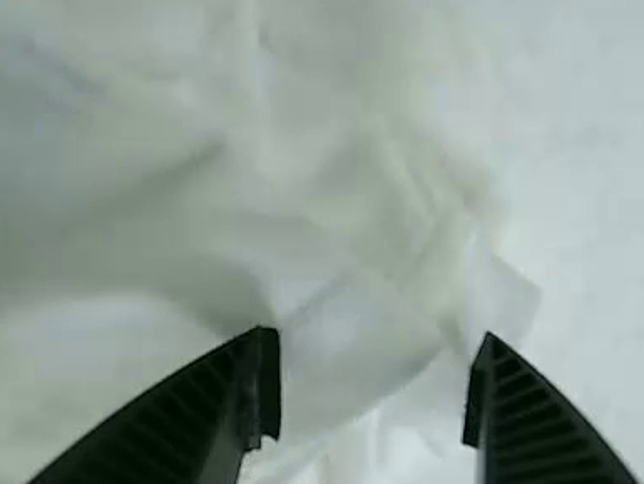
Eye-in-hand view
The photo places point (469, 128) at a depth of 6 inches.
The photo places point (444, 220) at a depth of 6 inches.
The photo places point (397, 231) at a depth of 6 inches.
The photo places point (643, 345) at a depth of 6 inches.
The photo places point (81, 96) at a depth of 6 inches.
